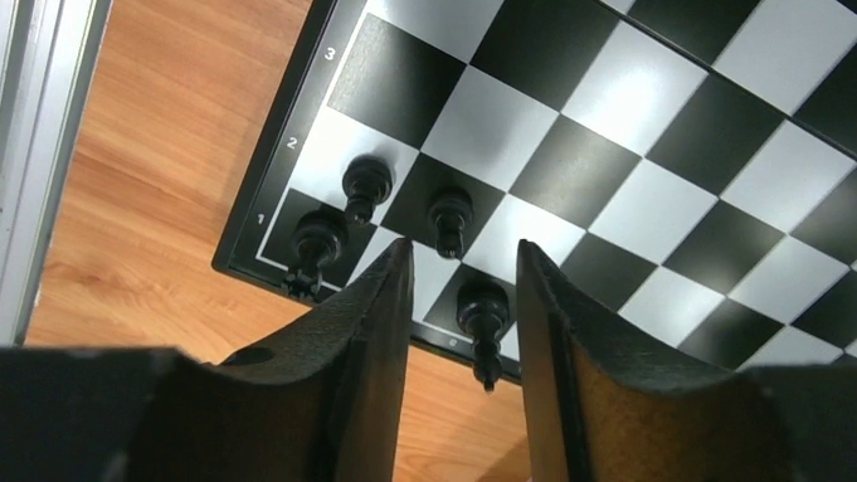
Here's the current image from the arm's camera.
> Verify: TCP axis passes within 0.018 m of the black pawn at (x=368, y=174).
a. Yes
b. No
b
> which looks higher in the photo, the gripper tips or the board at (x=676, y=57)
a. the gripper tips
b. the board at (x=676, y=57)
b
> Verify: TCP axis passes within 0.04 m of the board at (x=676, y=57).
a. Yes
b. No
b
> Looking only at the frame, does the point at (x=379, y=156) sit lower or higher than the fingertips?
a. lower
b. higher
b
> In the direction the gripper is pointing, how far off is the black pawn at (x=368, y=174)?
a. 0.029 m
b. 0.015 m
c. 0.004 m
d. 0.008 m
a
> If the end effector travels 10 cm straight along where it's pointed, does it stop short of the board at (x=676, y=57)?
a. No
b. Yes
a
